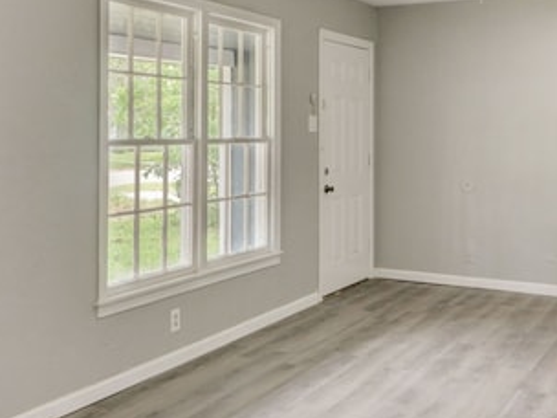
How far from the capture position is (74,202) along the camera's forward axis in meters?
3.58

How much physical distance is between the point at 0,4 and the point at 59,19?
0.32m

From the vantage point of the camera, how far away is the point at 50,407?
11.6 feet

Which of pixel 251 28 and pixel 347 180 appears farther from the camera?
pixel 347 180

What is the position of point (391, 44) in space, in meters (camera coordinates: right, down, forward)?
(1.03, -1.49, 6.64)

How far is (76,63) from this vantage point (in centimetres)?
353

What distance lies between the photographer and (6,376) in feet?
10.9

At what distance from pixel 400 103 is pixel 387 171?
631mm

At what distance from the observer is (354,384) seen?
4.06 meters

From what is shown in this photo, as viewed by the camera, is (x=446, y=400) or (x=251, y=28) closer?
(x=446, y=400)

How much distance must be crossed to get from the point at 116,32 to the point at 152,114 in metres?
0.49

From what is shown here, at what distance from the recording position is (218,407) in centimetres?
371

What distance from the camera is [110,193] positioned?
3847mm

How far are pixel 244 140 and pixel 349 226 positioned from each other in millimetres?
1817

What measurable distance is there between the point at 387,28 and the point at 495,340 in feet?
10.1

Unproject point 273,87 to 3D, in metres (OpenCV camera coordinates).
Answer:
(-0.03, -0.85, 5.13)

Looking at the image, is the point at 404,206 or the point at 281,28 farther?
the point at 404,206

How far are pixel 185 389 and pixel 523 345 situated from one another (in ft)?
7.14

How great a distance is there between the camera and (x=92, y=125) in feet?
11.9

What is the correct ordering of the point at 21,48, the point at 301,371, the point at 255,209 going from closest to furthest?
the point at 21,48
the point at 301,371
the point at 255,209

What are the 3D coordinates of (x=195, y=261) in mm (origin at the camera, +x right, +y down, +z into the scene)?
(-485, 300, 4437)

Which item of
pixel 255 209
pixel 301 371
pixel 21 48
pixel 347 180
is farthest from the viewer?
pixel 347 180

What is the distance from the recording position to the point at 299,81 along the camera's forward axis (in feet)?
17.9
